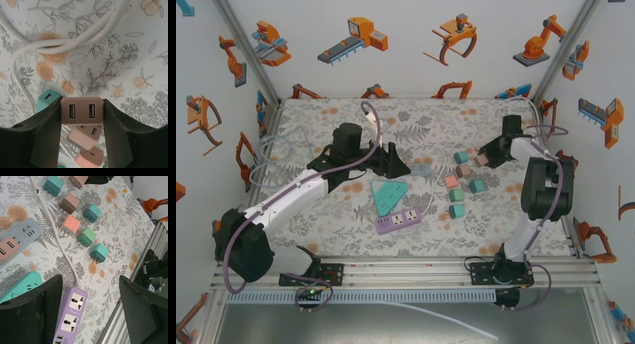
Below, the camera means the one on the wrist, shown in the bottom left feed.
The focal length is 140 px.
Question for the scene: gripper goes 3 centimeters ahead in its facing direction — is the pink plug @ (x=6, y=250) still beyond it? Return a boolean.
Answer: true
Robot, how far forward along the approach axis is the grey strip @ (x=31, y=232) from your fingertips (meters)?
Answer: 0.160
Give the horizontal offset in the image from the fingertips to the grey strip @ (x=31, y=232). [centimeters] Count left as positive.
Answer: 13.2
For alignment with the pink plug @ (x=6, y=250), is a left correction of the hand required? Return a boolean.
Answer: true
